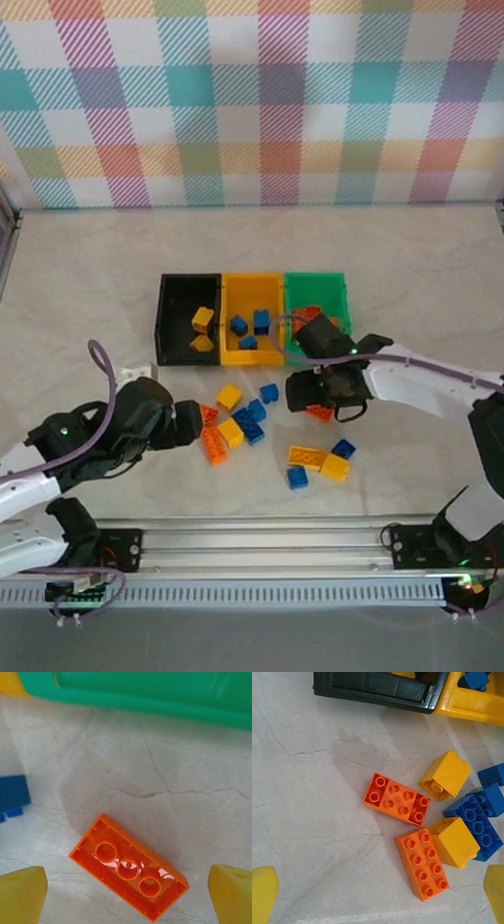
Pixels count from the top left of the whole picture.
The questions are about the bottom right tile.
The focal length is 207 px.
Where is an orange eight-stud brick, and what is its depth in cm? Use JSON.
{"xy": [421, 863], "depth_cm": 19.7}
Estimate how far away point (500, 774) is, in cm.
22.3
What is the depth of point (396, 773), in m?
0.224
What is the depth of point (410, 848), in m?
0.191
